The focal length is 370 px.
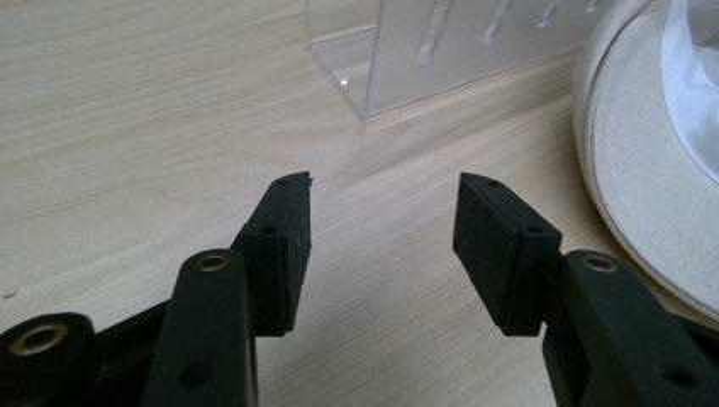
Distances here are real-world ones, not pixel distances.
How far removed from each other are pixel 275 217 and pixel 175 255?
0.248 ft

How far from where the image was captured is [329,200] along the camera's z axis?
0.516 ft

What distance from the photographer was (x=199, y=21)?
0.21 m

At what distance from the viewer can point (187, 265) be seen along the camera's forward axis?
0.234 feet

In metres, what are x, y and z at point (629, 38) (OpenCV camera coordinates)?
(0.120, -0.074, 0.163)

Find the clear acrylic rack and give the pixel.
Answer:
(441, 51)

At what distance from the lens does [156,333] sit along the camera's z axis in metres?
0.07

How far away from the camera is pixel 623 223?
0.496 ft

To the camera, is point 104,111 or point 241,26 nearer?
point 104,111

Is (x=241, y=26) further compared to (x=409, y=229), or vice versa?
(x=241, y=26)

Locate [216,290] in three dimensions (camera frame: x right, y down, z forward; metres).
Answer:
(-0.025, 0.015, 0.065)

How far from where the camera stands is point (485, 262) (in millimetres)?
92

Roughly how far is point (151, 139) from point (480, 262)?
148 millimetres

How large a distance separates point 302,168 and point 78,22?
154 millimetres

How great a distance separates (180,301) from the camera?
0.06m

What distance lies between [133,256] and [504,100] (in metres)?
0.19

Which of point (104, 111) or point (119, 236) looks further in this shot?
point (104, 111)

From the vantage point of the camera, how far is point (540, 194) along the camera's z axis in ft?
0.56
